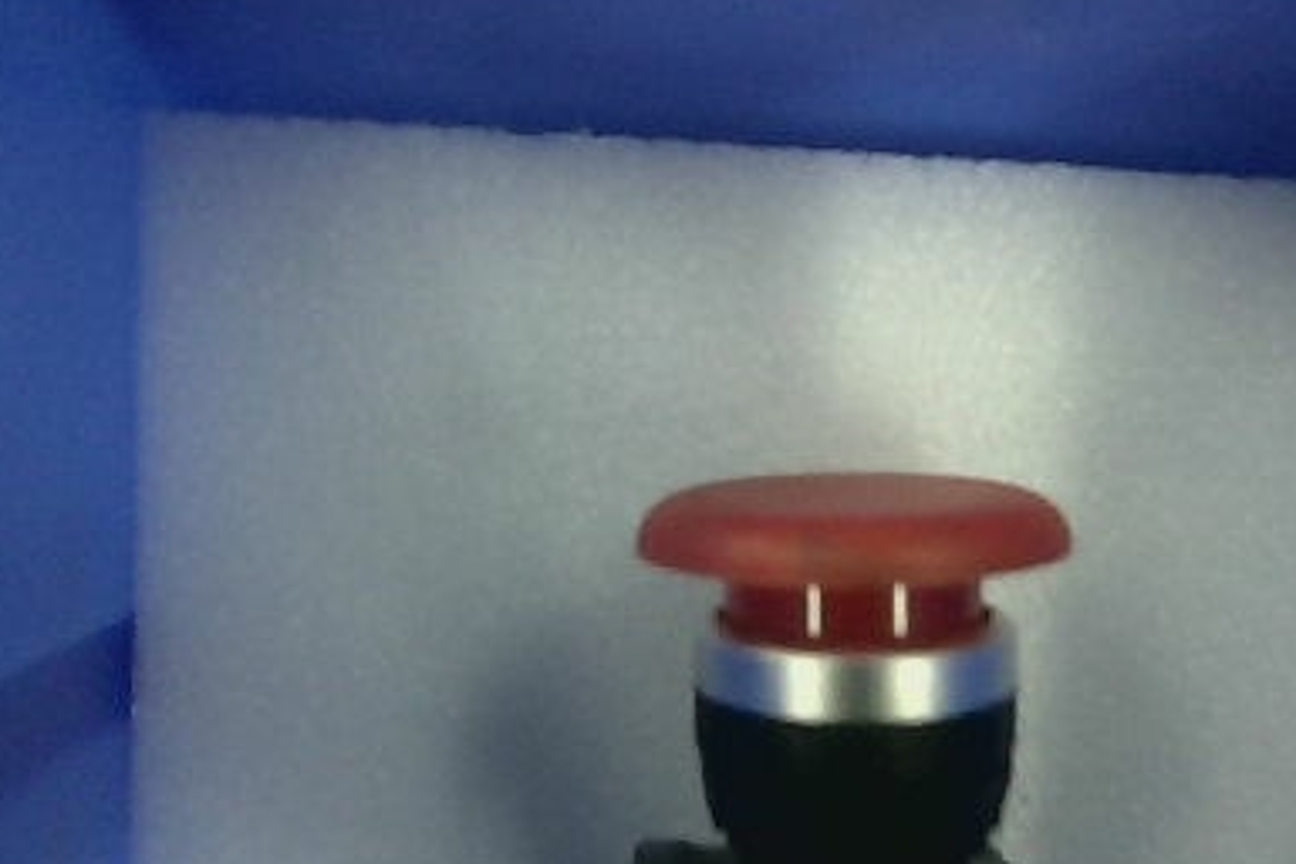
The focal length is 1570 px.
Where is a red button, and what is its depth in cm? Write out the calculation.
Location: (855, 558)
Opposite edges: (653, 561), (1047, 561)
Size in pixels = 1047 - 653 = 394 px
True size: about 3.4 cm
Depth = focal length * true size / size in pixels = 1570 * 3.4 / 394 = 13.5 cm
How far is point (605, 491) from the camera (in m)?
0.17
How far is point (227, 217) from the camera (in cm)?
16.3
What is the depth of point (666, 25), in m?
0.14
